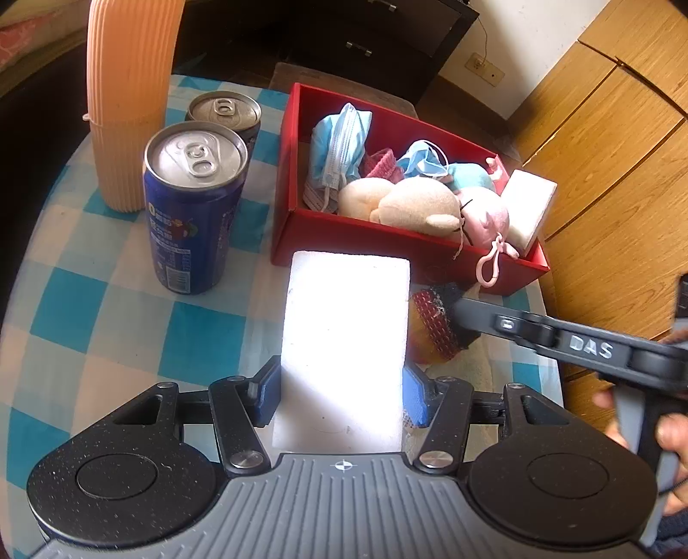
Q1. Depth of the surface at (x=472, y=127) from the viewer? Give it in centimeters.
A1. Roughly 121 cm

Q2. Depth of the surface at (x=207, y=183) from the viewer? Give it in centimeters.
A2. Roughly 13 cm

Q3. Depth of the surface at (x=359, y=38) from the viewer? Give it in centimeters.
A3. Roughly 80 cm

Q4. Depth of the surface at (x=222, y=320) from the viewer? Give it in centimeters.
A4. Roughly 21 cm

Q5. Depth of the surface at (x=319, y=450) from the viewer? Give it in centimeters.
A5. Roughly 12 cm

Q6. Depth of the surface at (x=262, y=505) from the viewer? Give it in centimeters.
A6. Roughly 5 cm

